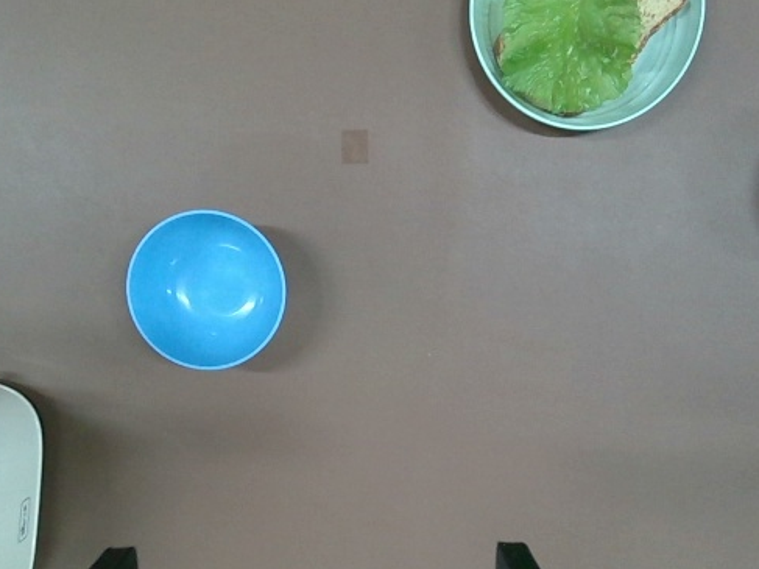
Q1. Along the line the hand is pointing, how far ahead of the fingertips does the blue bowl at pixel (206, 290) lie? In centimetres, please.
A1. approx. 39.5 centimetres

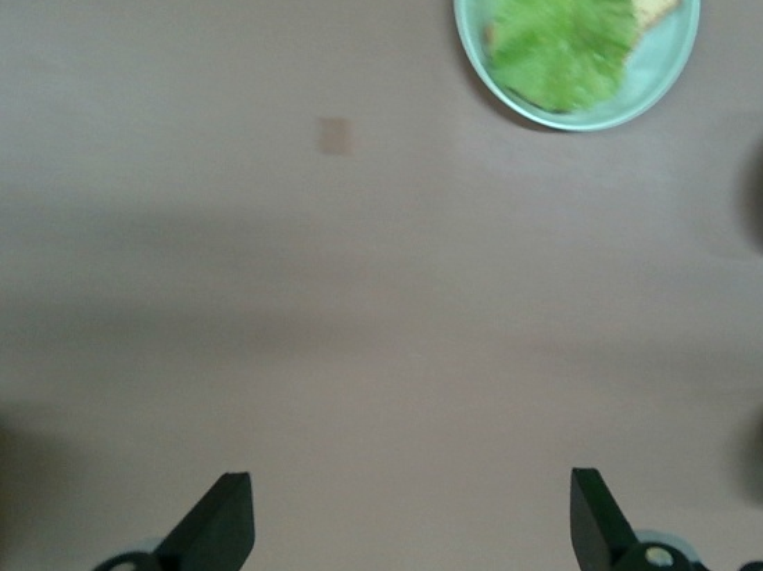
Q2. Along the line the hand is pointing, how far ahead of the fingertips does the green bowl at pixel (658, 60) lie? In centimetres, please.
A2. approx. 30.2 centimetres

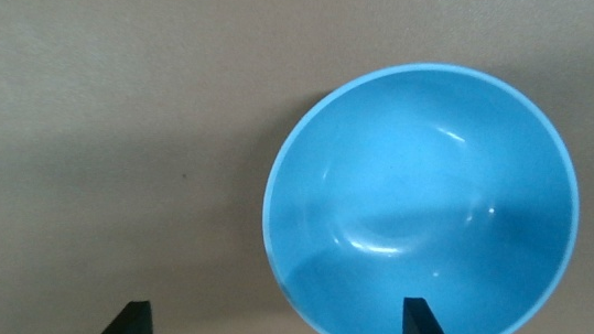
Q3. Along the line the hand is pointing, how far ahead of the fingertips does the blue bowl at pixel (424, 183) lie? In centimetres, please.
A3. approx. 6.6 centimetres

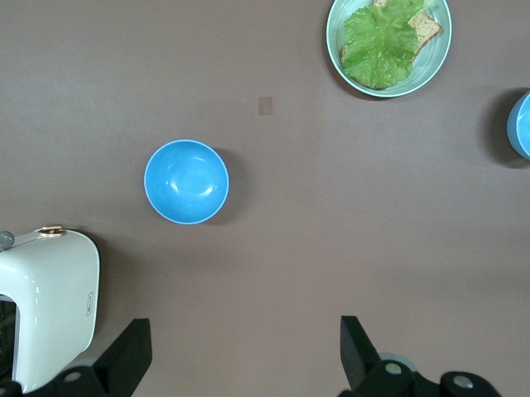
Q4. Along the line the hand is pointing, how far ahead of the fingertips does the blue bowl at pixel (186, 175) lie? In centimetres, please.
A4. approx. 39.5 centimetres

